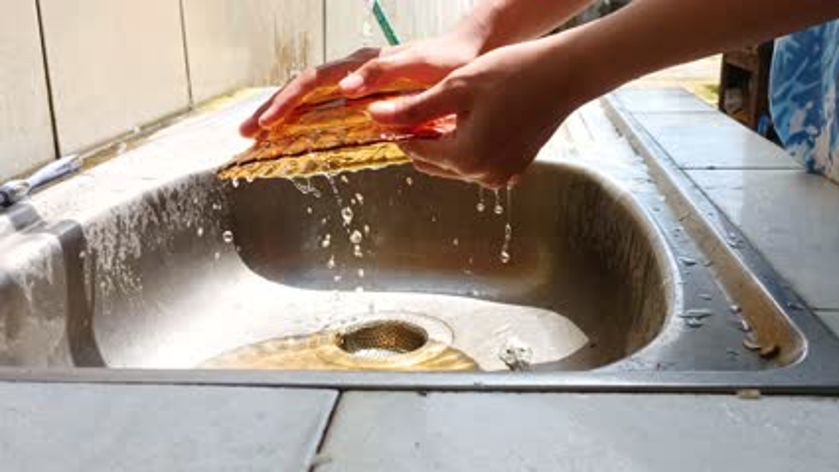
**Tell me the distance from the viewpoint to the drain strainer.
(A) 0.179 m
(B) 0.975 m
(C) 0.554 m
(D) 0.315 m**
(B)

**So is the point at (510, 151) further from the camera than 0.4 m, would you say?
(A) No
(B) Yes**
(B)

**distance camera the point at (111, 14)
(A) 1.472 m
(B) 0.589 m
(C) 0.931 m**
(C)

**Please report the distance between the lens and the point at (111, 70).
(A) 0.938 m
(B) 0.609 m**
(A)

